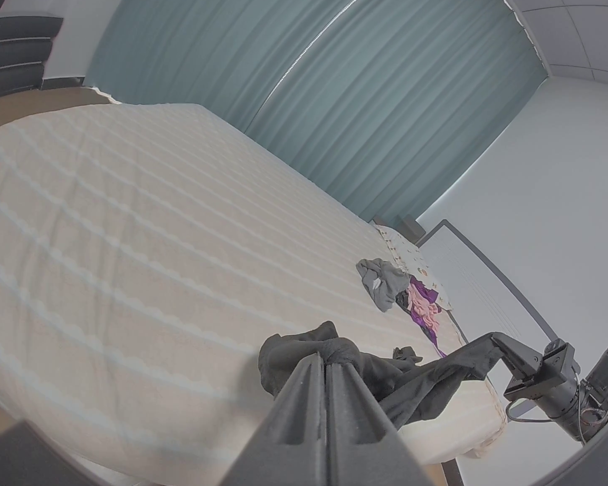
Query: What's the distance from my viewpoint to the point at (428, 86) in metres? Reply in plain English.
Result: The depth is 1.319 m.
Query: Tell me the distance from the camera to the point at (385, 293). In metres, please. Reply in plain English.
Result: That's 0.693 m.
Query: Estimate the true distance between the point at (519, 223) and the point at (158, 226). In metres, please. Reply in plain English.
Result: About 1.846 m.
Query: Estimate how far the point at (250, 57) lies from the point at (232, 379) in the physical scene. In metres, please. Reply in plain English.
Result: They're about 1.811 m apart.
